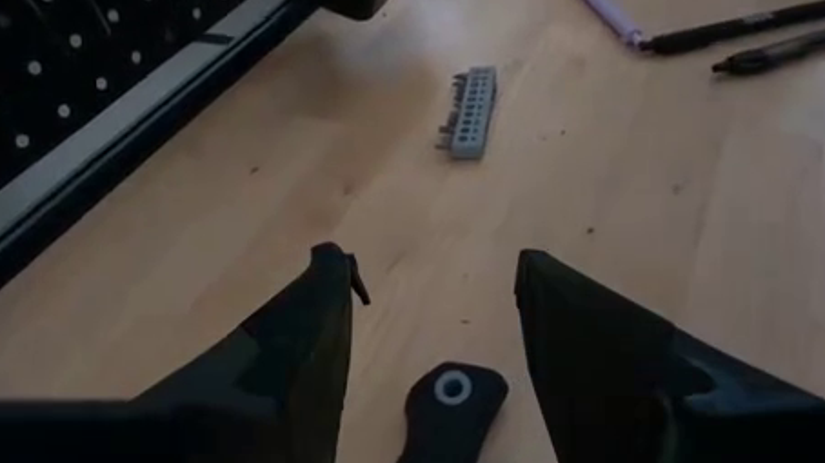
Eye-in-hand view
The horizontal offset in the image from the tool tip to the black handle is 1.6 cm right.
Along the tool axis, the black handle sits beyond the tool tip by 8.2 cm.
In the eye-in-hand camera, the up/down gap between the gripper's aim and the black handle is 11.0 cm down.
